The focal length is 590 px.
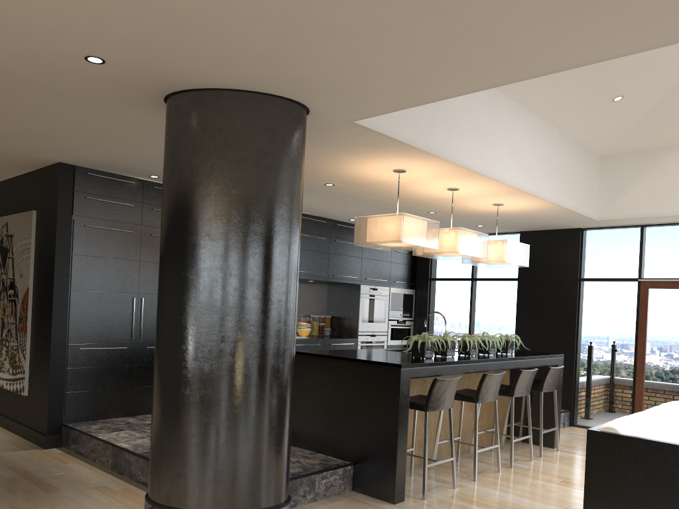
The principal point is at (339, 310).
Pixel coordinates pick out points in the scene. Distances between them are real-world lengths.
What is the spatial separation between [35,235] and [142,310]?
128cm

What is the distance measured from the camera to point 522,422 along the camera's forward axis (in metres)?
6.79

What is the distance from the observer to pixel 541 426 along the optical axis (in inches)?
245

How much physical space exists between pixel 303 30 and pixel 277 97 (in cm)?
88

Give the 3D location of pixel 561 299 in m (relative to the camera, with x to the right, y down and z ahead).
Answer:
(3.10, -0.15, 8.18)

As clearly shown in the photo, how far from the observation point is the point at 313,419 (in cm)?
506

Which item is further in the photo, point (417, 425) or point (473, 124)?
point (417, 425)

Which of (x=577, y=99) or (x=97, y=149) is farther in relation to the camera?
(x=577, y=99)

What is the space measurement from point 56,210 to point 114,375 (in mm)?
1725

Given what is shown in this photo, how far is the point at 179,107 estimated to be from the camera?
11.6 ft

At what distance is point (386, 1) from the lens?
240 centimetres

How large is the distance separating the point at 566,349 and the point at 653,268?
1.52m

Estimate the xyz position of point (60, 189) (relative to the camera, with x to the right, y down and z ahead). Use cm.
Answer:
(-266, -116, 557)

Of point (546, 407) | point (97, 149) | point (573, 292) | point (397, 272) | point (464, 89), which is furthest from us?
point (397, 272)

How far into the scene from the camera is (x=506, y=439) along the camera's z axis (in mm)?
6990

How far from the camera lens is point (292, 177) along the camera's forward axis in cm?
363

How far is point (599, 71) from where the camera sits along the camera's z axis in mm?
5363

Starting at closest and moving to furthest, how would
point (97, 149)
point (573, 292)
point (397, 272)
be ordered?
point (97, 149), point (573, 292), point (397, 272)

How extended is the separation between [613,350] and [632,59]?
391cm

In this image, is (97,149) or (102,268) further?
(102,268)

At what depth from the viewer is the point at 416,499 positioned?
4.60m

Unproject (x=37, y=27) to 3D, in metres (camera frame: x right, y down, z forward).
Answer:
(-1.44, -1.35, 2.79)

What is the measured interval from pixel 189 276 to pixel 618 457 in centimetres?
293
